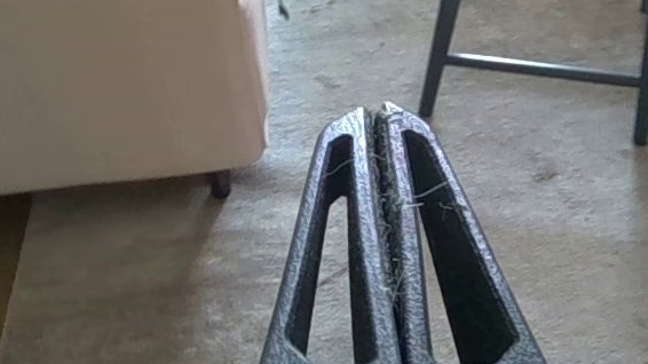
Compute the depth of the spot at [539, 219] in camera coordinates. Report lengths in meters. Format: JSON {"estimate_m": 1.188}
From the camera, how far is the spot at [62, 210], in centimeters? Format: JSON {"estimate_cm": 127.1}
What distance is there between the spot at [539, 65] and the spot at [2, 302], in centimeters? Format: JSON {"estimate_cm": 95.9}
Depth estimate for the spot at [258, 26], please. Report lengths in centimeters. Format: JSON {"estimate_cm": 104.2}
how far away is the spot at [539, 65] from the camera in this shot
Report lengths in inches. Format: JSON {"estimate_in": 48.5}
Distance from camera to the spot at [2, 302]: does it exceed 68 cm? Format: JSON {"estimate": true}
